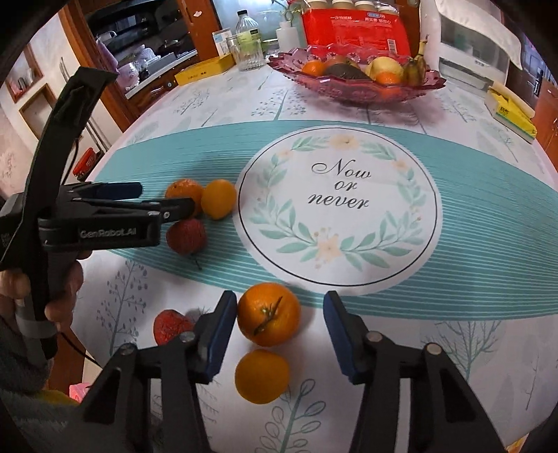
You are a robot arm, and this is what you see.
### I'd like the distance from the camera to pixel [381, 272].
14.2 centimeters

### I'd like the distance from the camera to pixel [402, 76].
18.8 centimeters

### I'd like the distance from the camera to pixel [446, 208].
15.5 centimeters

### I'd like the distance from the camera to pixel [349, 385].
10.9 centimeters

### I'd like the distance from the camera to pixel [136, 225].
10.6 centimeters

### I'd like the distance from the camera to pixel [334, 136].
22.5 centimeters

